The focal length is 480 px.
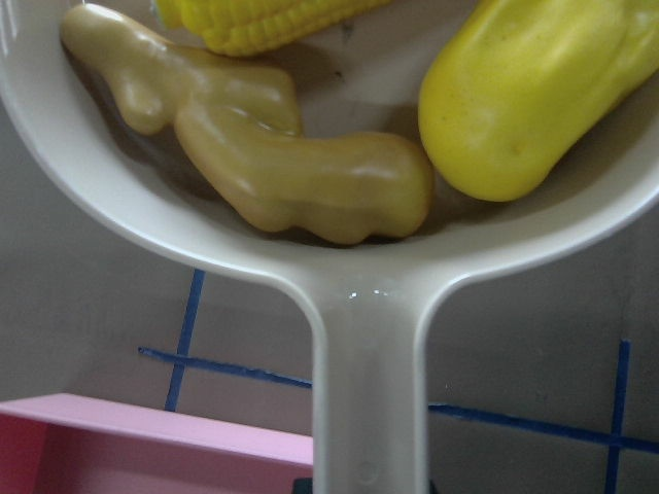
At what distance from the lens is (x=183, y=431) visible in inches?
14.17

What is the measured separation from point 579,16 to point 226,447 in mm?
322

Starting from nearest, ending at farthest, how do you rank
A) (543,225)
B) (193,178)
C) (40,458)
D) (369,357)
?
(369,357) → (543,225) → (193,178) → (40,458)

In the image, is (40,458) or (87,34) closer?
(87,34)

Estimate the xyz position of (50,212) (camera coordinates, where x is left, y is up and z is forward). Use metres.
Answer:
(0.259, 0.035, 0.443)

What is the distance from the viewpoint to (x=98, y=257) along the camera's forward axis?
439 millimetres

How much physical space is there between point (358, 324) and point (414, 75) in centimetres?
10.7

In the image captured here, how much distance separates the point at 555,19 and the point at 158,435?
1.102ft

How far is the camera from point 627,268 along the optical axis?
0.45 meters

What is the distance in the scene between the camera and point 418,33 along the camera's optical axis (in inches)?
7.13

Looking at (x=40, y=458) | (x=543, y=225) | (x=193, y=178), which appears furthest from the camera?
(x=40, y=458)

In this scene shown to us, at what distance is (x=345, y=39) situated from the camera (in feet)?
0.59

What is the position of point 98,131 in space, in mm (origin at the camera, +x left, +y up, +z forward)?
(80, 41, 165)

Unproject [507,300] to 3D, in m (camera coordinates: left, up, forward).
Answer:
(-0.163, -0.046, 0.441)

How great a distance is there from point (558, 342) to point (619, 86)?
13.34 inches

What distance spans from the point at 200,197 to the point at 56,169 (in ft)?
0.16

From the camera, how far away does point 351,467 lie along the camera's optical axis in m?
0.12

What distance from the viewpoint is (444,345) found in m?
0.43

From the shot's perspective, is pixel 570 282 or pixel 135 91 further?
pixel 570 282

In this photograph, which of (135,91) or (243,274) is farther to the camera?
(135,91)

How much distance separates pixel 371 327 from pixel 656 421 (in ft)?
1.43

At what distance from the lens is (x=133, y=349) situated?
0.43 metres

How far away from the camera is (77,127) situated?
0.16 m
